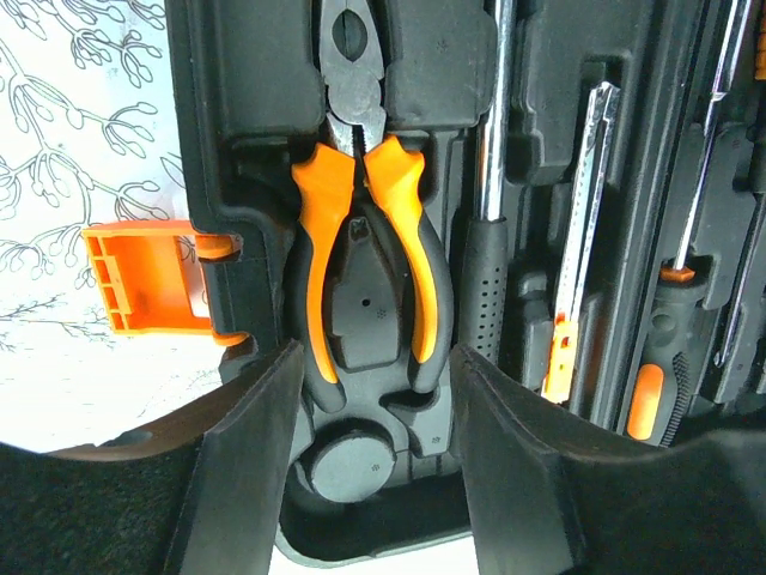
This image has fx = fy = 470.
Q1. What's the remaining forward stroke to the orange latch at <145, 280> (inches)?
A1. Approximately 0.7 in

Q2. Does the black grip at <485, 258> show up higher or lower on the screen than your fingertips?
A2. Higher

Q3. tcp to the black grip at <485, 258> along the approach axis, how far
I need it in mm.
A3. Approximately 32 mm

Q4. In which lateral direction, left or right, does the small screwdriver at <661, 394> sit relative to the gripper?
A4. Right

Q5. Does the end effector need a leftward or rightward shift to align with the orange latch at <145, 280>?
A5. Left

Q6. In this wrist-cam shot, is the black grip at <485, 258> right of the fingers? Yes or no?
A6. Yes

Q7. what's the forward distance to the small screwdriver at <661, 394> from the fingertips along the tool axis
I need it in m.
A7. Approximately 0.014 m

